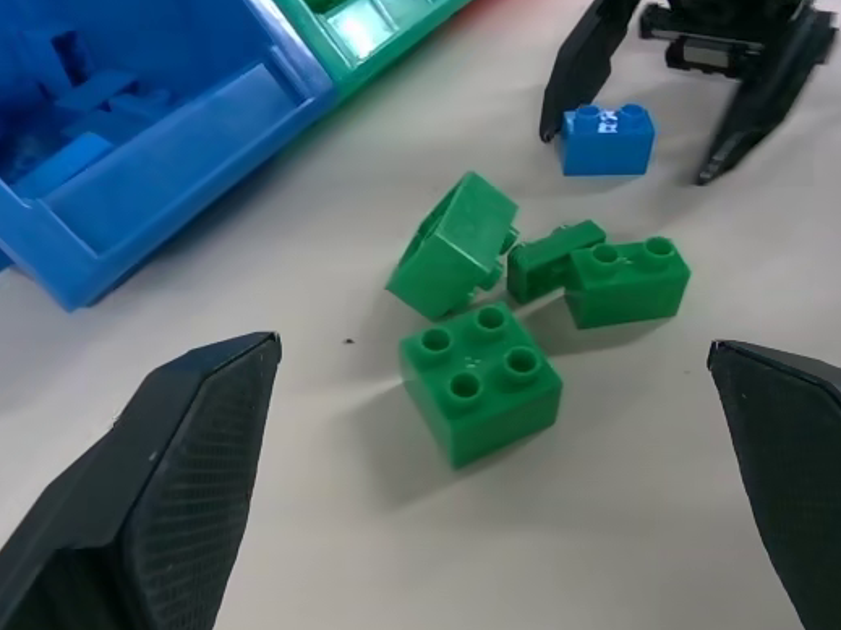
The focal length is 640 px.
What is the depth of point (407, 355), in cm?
16.4
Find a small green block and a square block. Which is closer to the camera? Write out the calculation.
Small green block: pixel (480, 381), depth ~ 15.3 cm
Square block: pixel (632, 282), depth ~ 18.1 cm
Compare the depths: 15.3 < 18.1
Answer: small green block
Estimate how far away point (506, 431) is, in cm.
15.8
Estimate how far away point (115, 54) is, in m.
0.276
